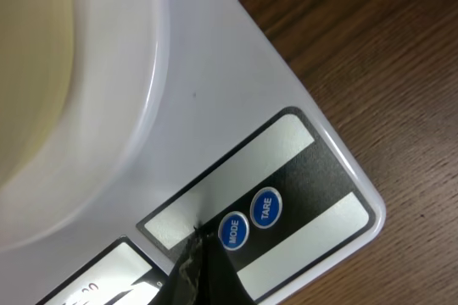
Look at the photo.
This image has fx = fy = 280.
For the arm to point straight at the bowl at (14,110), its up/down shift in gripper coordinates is 4.8cm up.
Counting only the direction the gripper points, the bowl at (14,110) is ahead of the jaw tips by 0.7cm.
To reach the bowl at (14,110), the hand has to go left.
